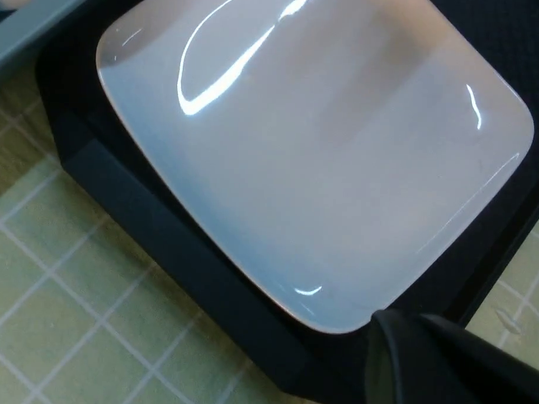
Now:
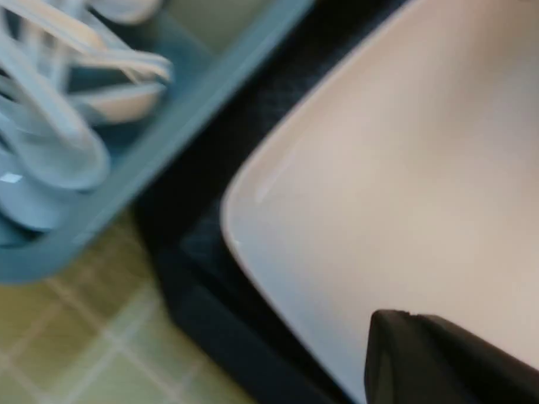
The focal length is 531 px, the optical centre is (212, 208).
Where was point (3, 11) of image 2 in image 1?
out of view
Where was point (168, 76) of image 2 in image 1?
out of view
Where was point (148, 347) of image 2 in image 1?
[29, 228]
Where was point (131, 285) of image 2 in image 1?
[18, 170]
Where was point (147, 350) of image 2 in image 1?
[28, 231]
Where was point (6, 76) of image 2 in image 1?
out of view
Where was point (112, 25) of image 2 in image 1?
out of view
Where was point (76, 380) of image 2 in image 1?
out of view
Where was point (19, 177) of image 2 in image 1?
out of view
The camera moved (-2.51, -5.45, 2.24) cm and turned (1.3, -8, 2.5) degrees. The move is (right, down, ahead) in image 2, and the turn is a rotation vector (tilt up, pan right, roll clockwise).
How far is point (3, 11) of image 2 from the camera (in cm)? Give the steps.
In image 1: out of view, so can't triangulate
Estimated depth ≈ 31.8 cm
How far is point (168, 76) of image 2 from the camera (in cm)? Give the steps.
In image 1: out of view, so can't triangulate
Estimated depth ≈ 32.3 cm
